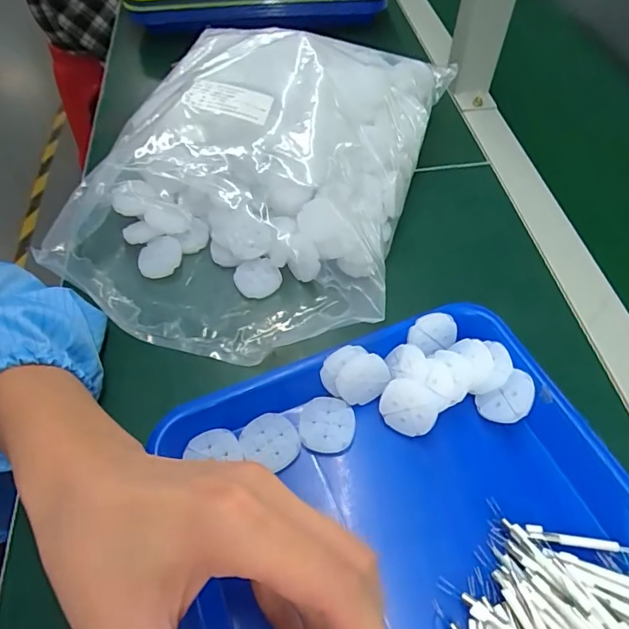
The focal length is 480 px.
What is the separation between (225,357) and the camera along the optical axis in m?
0.348

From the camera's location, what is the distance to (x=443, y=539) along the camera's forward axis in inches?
10.49

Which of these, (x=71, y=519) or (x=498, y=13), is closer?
(x=71, y=519)

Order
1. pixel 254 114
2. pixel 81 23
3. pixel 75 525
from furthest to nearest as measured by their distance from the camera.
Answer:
pixel 81 23
pixel 254 114
pixel 75 525

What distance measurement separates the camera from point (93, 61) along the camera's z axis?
1.175 m

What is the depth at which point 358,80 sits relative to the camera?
1.372 ft

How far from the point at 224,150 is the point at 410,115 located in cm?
19.2

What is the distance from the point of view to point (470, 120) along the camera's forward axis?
522mm

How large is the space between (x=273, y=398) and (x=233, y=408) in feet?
0.084

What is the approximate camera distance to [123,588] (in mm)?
168

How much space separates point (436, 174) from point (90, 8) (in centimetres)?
105.8

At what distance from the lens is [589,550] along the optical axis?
0.259 metres

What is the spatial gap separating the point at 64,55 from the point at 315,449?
4.357ft

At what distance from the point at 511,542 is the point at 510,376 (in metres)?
0.095

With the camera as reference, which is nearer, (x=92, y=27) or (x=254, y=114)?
(x=254, y=114)

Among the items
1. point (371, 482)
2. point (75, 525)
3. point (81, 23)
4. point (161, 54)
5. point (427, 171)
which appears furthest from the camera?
point (81, 23)

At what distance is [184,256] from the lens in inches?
15.99

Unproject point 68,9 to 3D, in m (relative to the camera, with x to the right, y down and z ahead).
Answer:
(-0.557, -0.689, 1.077)

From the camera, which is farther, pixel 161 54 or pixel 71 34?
pixel 71 34

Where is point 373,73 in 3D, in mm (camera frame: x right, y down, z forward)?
(53, -216, 426)

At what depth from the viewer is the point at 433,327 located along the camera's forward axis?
1.046 ft

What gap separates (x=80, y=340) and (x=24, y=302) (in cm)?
4.1

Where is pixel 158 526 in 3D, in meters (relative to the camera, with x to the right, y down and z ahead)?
(-0.055, 0.075, 0.168)
